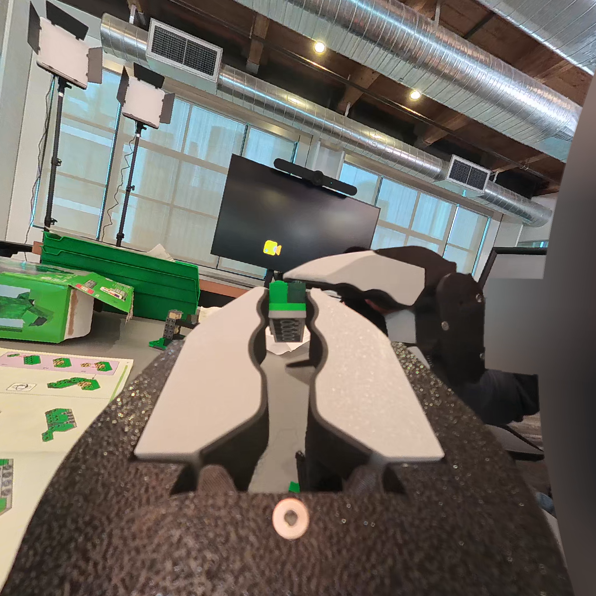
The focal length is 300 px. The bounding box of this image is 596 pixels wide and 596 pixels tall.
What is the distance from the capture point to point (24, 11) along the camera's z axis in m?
3.079

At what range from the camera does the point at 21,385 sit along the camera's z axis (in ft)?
0.797

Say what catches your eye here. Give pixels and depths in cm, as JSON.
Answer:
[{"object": "open instruction booklet", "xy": [10, 398], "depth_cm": 22.1}, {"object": "small partial build", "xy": [173, 328], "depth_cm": 43.6}, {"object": "green lego box", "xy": [2, 303], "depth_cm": 32.3}]

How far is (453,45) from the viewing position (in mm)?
2429

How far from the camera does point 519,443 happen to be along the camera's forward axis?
40.2cm

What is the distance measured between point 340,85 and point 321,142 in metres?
0.660

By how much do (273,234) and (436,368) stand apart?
2926mm

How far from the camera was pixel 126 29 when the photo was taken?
2962mm

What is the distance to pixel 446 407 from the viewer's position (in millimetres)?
74

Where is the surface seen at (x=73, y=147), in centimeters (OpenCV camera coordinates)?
(-279.0, -183.6, 367.5)

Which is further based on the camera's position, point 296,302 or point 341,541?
point 296,302

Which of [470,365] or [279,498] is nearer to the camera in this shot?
[279,498]

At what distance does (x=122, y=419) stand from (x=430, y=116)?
456.0cm

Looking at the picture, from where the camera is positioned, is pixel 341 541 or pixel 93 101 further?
pixel 93 101

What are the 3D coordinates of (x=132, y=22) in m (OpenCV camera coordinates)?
(-1.721, -2.819, 3.154)

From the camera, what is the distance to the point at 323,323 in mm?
103

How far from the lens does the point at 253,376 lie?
3.16 inches

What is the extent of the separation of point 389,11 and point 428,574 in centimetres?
309.2
